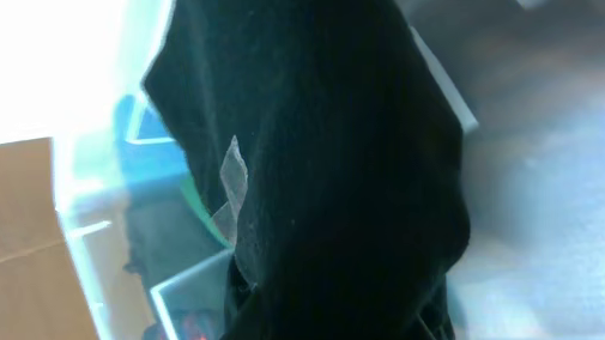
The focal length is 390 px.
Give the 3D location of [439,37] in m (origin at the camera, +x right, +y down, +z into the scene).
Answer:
(0.062, -0.060, 0.171)

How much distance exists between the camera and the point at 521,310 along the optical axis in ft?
0.57

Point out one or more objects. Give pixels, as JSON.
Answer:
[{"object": "black garment", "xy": [322, 165]}, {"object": "container wall", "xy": [85, 231]}]

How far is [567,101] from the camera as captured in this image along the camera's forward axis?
0.451 ft

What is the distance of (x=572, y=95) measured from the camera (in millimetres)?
136

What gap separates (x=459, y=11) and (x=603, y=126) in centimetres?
7.3

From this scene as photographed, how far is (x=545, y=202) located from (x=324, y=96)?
0.12 metres

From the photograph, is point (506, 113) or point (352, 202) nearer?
point (352, 202)

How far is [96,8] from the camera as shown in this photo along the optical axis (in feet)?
1.67

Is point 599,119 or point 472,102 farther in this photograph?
point 472,102

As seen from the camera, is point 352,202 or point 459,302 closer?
point 352,202

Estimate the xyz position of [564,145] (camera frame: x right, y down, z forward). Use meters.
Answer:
(0.101, -0.009, 0.142)

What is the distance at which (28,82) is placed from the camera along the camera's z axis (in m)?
0.61

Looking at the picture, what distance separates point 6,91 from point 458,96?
696 mm

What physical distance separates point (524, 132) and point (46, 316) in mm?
854

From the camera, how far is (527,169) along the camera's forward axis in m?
0.15

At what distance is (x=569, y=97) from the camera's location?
0.14 m

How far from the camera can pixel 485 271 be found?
0.18m
